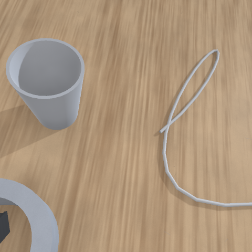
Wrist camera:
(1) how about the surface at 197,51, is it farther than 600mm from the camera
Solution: no
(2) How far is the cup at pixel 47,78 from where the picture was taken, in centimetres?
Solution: The camera is 29cm from the cup at pixel 47,78.
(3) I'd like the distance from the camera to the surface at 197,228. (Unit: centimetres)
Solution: It's roughly 27cm from the lens.
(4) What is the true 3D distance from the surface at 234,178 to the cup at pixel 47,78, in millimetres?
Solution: The distance is about 254mm.
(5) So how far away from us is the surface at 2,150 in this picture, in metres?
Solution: It's 0.29m away.
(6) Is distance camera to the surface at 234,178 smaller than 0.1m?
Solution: no
